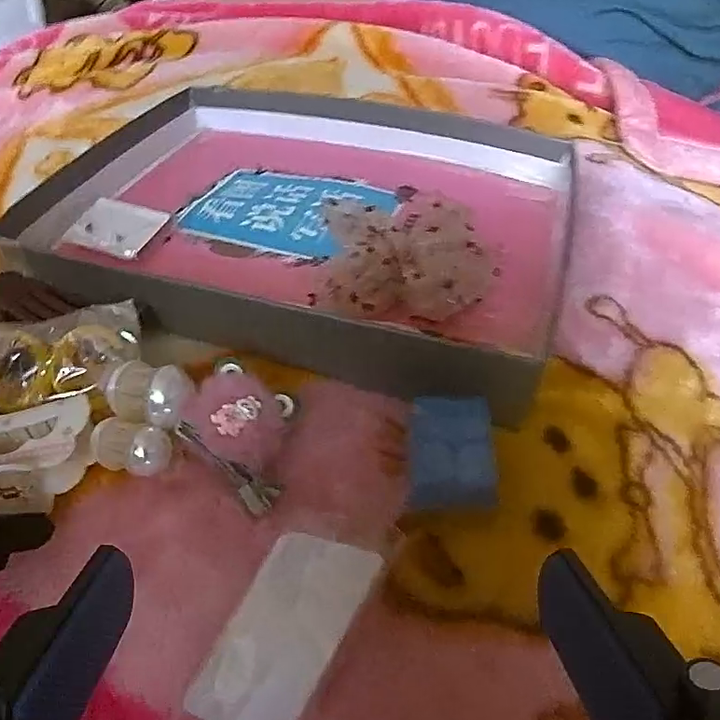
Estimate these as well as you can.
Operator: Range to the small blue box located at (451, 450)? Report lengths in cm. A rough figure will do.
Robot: Somewhere near 20 cm.
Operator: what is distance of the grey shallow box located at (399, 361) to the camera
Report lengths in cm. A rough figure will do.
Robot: 22 cm, roughly.
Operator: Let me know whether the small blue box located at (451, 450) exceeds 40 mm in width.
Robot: No
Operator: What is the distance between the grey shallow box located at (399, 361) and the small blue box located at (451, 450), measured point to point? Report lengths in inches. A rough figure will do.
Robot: ~2 in
